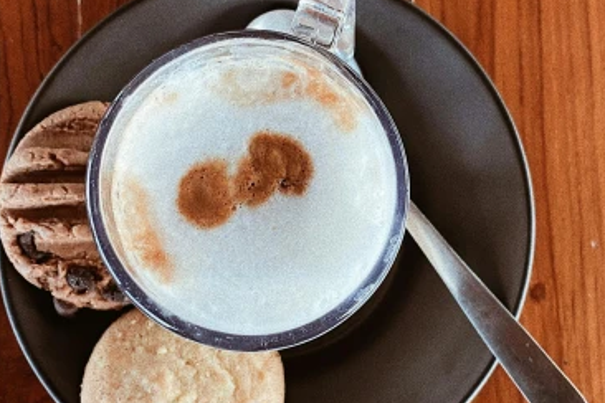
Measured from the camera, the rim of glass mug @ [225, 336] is 16.4 inches away.
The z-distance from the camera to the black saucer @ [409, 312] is 17.6 inches.
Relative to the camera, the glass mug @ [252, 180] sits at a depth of 17.6 inches.
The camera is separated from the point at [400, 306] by 17.7 inches.
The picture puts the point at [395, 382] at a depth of 17.4 inches.
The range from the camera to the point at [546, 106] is 18.7 inches.
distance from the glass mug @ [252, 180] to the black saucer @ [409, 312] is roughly 2.3 inches
